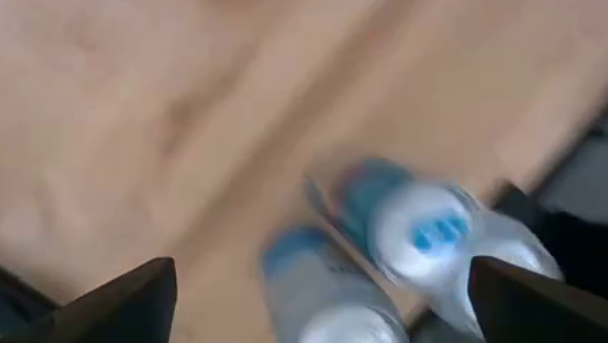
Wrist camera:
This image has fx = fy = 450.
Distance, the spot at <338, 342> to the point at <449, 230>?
7.2 centimetres

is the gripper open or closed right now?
it's open, with its two black fingers spread well apart.

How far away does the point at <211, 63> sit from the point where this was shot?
29.6 centimetres

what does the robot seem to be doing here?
it looks like the gripper is moving in to pick up one of the blue and whitish containers from the wooden surface.

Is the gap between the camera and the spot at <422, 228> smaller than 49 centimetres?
yes

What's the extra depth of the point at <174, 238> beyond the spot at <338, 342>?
10.2 centimetres

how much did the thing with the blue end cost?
can't tell its price from the photo.

